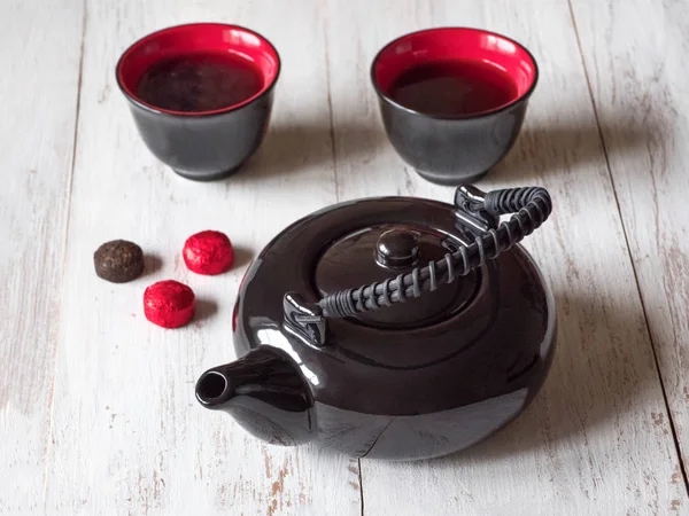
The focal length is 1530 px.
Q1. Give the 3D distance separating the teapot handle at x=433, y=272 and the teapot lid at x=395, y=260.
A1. That's roughly 4.7 cm.

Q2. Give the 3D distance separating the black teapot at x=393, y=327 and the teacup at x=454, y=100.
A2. That's roughly 17.7 cm.

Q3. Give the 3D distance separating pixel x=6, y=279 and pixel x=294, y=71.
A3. That's roughly 20.7 cm.

